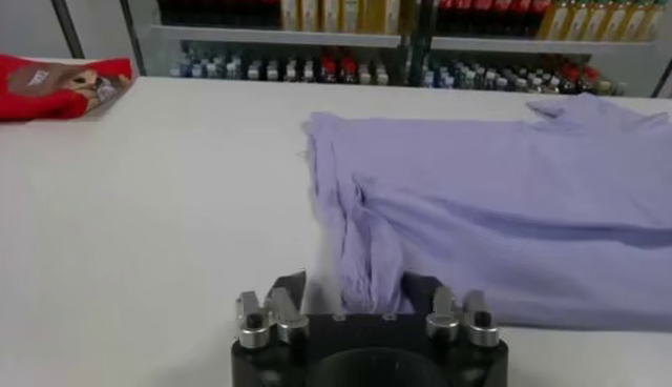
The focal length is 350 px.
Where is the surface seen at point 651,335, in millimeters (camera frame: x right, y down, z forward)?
(209, 90, 227)

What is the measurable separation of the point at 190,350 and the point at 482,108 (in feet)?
1.615

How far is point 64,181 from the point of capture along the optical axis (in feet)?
1.081

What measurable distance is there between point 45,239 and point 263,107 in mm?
297

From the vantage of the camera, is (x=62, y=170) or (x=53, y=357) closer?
(x=53, y=357)

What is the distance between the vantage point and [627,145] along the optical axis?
445 mm

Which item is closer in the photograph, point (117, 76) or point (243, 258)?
point (243, 258)

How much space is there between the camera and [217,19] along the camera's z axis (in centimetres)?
120.6

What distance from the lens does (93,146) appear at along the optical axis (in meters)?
0.382

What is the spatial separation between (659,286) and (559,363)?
0.123 meters

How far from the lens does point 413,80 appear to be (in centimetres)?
125.1

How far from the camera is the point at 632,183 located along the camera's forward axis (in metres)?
0.371

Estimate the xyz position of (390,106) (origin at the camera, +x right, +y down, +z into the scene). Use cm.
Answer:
(7.9, -13.5, 50.9)

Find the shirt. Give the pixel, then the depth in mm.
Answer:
(504, 211), 310 mm

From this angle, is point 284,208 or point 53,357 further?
point 284,208

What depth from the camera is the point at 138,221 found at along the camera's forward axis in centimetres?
29.1

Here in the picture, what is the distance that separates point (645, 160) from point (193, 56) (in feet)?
4.926

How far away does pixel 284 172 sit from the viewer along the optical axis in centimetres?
35.8
